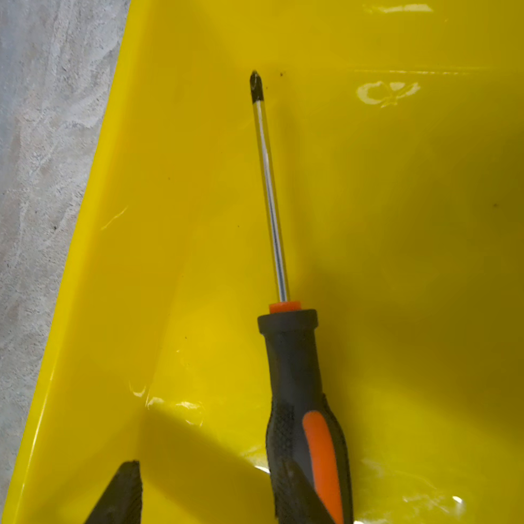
**What distance is the screwdriver at x=297, y=375 from the robot's fingertips?**
The gap is 5 cm.

**From the wrist camera, does the yellow bin at x=492, y=264 show up left or right of the gripper?**
From what I can see, right.

**If we only count the gripper's forward direction, how far is the yellow bin at x=492, y=264 from the fingertips?**
Around 5 cm to go.

